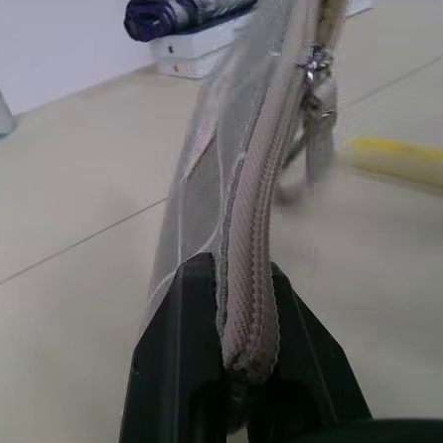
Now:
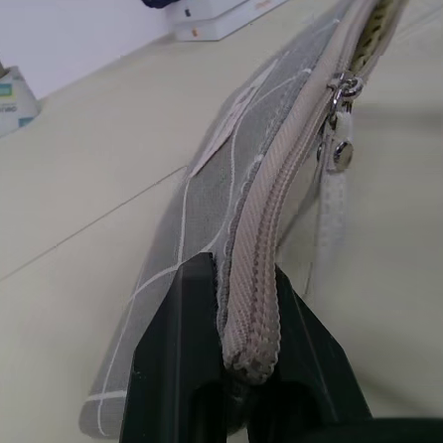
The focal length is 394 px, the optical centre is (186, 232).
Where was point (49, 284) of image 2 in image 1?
[13, 315]
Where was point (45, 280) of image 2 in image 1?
[9, 311]
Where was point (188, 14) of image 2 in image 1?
[171, 50]
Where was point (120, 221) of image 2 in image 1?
[91, 254]
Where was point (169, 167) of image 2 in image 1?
[143, 203]
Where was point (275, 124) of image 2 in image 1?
moved
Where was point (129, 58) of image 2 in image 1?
[110, 84]
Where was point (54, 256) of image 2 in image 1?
[20, 286]
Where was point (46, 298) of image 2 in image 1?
[8, 330]
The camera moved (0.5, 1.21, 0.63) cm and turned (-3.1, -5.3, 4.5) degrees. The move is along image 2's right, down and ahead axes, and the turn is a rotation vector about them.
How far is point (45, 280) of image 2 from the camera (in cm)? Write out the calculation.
Same point in image 1: (9, 311)
Lens distortion: small
With the camera's turn undone = (9, 311) rotated by (3.1, 5.3, -4.5) degrees = (58, 298)
Disparity in y = 298 - 280 = 18 px
Pixels from centre = 298 - 232 = 66 px
Depth = (focal length · move down - pixels from centre · move ahead) / disparity = (394 · 1.21 - 66 · 0.63) / 18 = (476.74 - 41.58) / 18 = 435.16 / 18 = 24.2 cm
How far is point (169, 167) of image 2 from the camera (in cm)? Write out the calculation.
Same point in image 1: (143, 203)
Lens distortion: small
With the camera's turn undone = (143, 203) rotated by (3.1, 5.3, -4.5) degrees = (176, 184)
Disparity in y = 184 - 167 = 17 px
Pixels from centre = 184 - 232 = -48 px
Depth = (focal length · move down - pixels from centre · move ahead) / disparity = (394 · 1.21 - (-48) · 0.63) / 17 = (476.74 - (-30.24)) / 17 = 506.98 / 17 = 29.8 cm
